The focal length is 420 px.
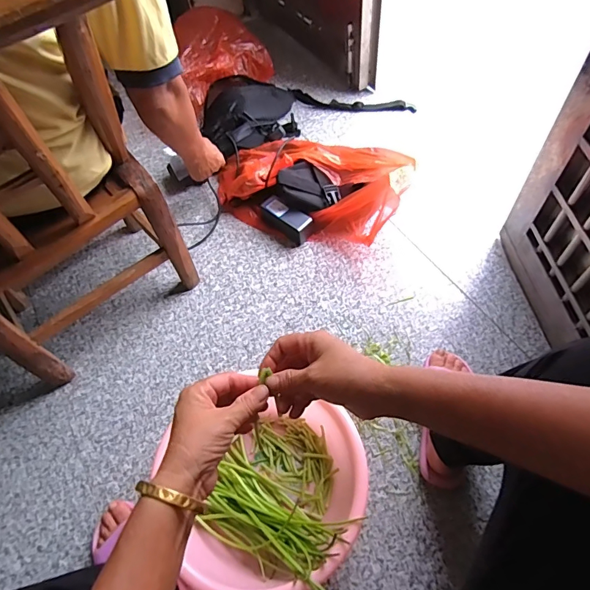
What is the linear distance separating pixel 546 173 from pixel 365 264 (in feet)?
1.225

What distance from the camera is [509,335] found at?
810mm

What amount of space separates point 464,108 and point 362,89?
0.300 m

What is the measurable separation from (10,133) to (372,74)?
101.9cm

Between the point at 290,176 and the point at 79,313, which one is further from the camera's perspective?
the point at 290,176

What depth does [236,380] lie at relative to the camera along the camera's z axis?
398 mm

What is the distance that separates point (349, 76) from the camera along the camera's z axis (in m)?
1.228

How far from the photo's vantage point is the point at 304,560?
1.846 feet

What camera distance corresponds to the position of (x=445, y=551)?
63.9 centimetres

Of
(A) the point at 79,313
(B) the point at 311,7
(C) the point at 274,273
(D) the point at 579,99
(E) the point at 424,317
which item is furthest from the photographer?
(B) the point at 311,7

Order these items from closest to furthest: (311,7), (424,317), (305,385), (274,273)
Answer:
1. (305,385)
2. (424,317)
3. (274,273)
4. (311,7)

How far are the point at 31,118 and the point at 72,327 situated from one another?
53.4 cm

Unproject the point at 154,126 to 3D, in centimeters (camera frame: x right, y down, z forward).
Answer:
(-23.9, -28.7, 71.4)

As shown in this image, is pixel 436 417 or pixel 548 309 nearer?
pixel 436 417

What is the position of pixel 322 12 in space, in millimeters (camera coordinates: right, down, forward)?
(85, -860, 1277)

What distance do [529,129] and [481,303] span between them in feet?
1.540

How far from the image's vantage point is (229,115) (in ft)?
3.460

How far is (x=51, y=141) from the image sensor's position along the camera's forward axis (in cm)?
53.6

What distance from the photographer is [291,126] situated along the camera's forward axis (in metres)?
1.181

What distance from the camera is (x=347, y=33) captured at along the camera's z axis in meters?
1.139

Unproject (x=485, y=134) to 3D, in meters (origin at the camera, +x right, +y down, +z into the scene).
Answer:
(0.490, -0.411, 1.078)

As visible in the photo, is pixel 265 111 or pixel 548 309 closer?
pixel 548 309

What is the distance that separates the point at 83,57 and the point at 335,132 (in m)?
0.817
